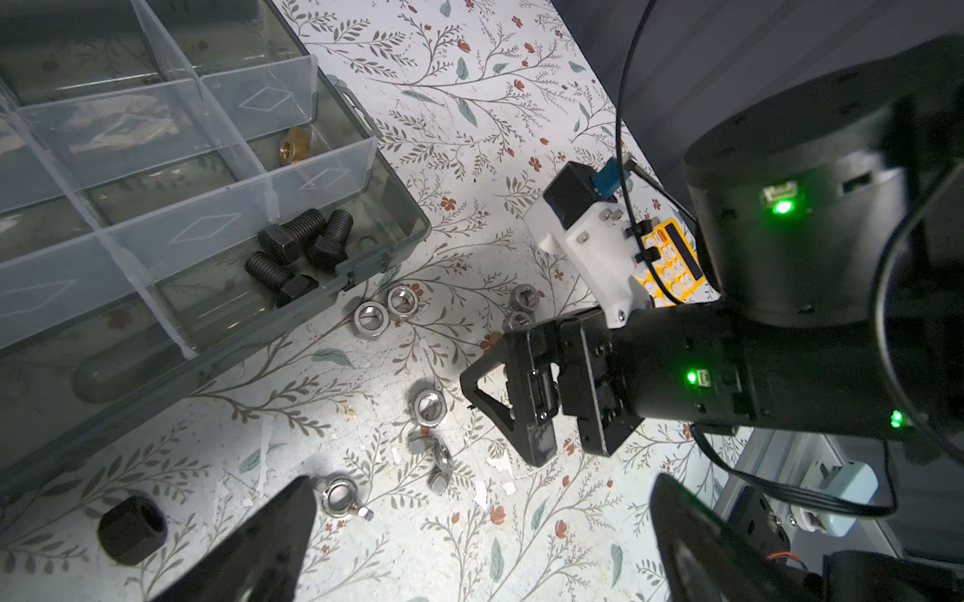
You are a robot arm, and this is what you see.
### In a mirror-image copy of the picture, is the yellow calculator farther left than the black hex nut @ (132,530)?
Yes.

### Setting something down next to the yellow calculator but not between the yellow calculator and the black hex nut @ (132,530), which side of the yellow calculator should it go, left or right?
Right.

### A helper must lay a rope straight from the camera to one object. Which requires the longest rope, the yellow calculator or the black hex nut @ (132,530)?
The yellow calculator.

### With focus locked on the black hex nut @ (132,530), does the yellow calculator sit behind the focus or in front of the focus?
Behind the focus.

